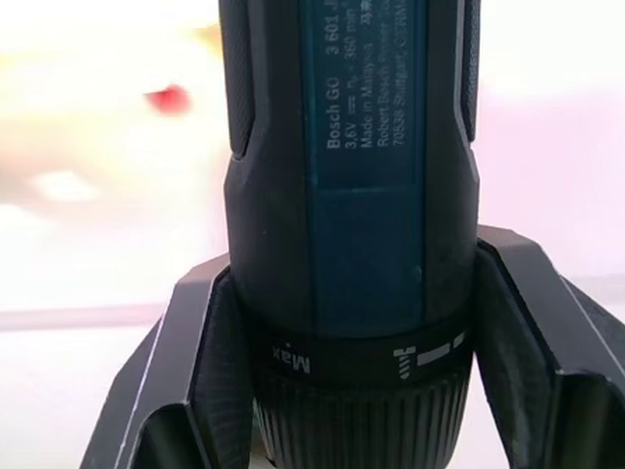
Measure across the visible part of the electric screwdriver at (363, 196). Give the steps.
Actual size ~ 3.5 cm
Edge pixels: (225, 196), (477, 196)
Size in pixels = 477 - 225 = 252 px
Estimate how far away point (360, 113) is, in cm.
6.4
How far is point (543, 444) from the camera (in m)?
0.064
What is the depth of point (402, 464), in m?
0.088
